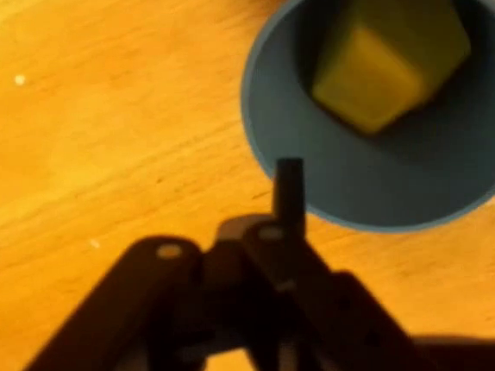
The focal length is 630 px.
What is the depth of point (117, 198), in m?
0.296
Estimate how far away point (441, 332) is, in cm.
30.6
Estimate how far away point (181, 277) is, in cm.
11.1
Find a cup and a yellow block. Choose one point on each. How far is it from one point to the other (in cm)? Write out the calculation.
Cup: pixel (270, 94), depth: about 19.8 cm
Yellow block: pixel (375, 80), depth: about 21.7 cm
Offset in the image plane: about 3.6 cm
Depth offset = 21.7 - 19.8 = 1.9 cm
Straight-line distance = sqrt(offset in the image plane^2 + depth offset^2) = sqrt(3.6^2 + 1.9^2) = 4.1 cm
